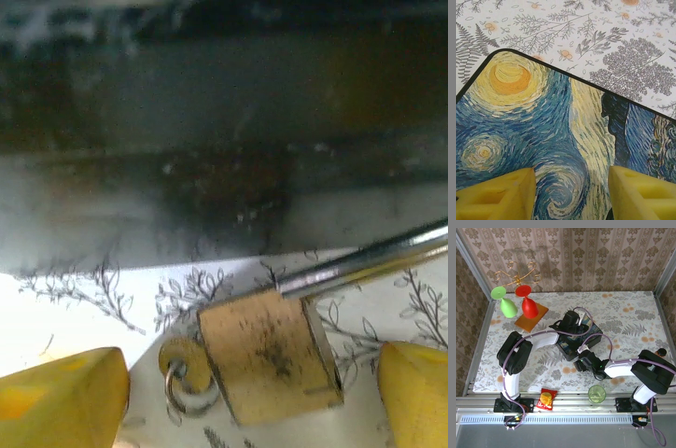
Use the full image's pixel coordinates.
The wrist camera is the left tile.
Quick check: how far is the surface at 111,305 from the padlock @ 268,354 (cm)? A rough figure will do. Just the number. 5
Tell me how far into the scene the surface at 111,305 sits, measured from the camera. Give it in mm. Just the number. 102
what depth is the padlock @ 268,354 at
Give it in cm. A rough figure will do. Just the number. 8
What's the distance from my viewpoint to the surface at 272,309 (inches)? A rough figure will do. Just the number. 3
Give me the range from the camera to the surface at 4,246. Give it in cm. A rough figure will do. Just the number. 8
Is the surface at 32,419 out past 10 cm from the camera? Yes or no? No
